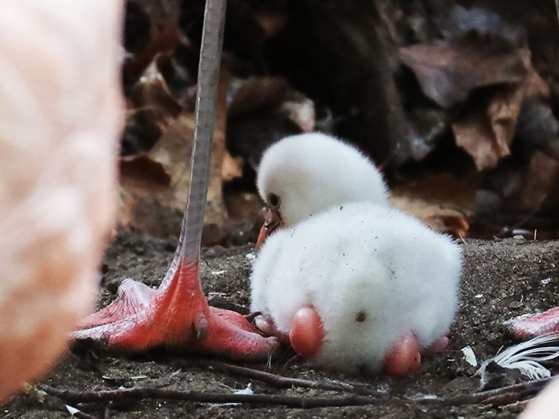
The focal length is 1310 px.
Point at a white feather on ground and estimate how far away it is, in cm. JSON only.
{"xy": [532, 356], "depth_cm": 58.4}
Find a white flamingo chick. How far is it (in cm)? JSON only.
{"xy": [348, 264], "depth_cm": 57.5}
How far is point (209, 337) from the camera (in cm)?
58.8
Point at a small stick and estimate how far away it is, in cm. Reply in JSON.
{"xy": [208, 397], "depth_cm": 52.0}
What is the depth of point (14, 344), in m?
0.359
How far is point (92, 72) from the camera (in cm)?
36.0
